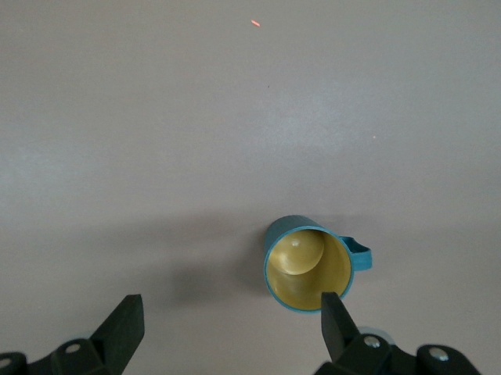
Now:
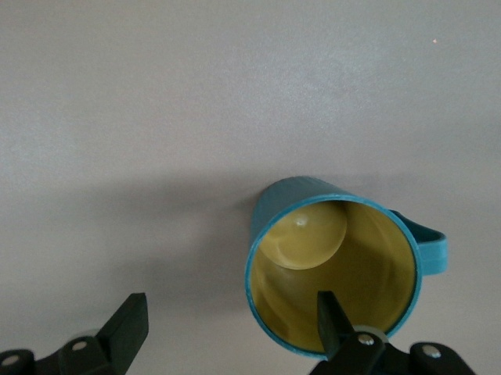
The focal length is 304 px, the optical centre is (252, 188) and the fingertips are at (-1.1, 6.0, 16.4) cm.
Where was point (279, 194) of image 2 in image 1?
[281, 226]
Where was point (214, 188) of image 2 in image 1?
[241, 221]
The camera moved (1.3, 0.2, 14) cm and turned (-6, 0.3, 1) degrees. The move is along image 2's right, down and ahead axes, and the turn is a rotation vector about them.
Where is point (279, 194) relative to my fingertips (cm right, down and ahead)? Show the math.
Same point in image 1: (281, 226)
Lens distortion: small
With the camera's turn undone = (281, 226) rotated by (6, -0.3, -1) degrees = (280, 193)
Shift in x = 280 - 279 = 1 px, too small to triangulate
Depth by eye ≈ 18.1 cm
Right of the camera = (x - centre x) * depth / focal length = (279 - 252) * 18.1 / 304 = 1.6 cm
Down from the camera = (y - centre y) * depth / focal length = (194 - 188) * 18.1 / 304 = 0.4 cm
From the fingertips = (right, down, depth) - fingertips = (1.6, 0.4, 18.1) - (-1.1, 6.0, 16.4) = (2.7, -5.6, 1.7) cm
Would closing now pinch that exact spot? no
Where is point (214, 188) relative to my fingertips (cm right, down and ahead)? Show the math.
Same point in image 1: (241, 221)
Lens distortion: small
With the camera's turn undone = (241, 221) rotated by (6, -0.3, -1) degrees = (240, 189)
Shift in x = 240 - 214 = 26 px
Pixels from centre = 240 - 252 = -12 px
Depth = (focal length * move right - pixels from centre * move ahead) / shift = (304 * 1.3 - (-12) * 14) / 26 = (395.2 - (-168)) / 26 = 563.2 / 26 = 21.7 cm
Right of the camera = (x - centre x) * depth / focal length = (214 - 252) * 21.7 / 304 = -2.7 cm
Down from the camera = (y - centre y) * depth / focal length = (188 - 188) * 21.7 / 304 = 0.0 cm
From the fingertips = (right, down, depth) - fingertips = (-2.7, 0.0, 21.7) - (-1.1, 6.0, 16.4) = (-1.6, -6.0, 5.3) cm
Would closing now pinch that exact spot? no
